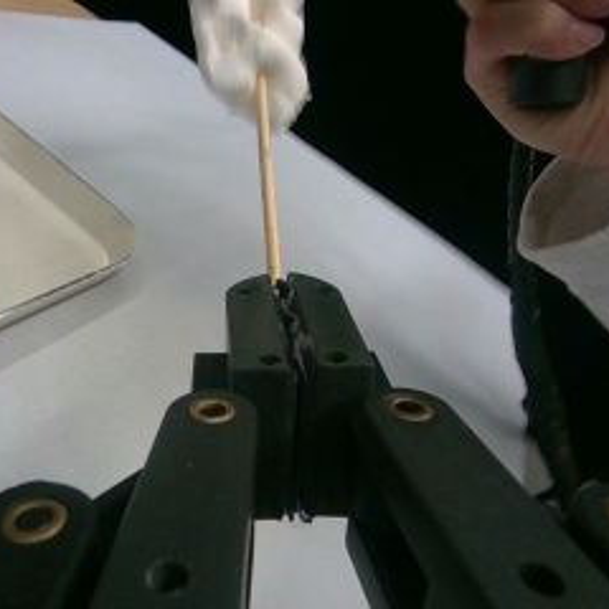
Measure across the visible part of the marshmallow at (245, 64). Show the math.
Physical span ≈ 3.1 cm
Endpoints: (199, 64), (303, 64)
Span in pixels = 303 - 199 = 104 px
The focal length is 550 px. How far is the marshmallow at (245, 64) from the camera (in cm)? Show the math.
Distance = focal length · physical span / span in pixels = 550 · 3.1 / 104 = 16.4 cm
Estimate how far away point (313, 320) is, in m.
0.094
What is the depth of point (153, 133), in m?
0.409
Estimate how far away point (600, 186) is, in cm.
22.0
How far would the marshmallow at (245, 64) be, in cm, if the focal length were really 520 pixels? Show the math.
Distance = focal length · physical span / span in pixels = 520 · 3.1 / 104 = 15.5 cm
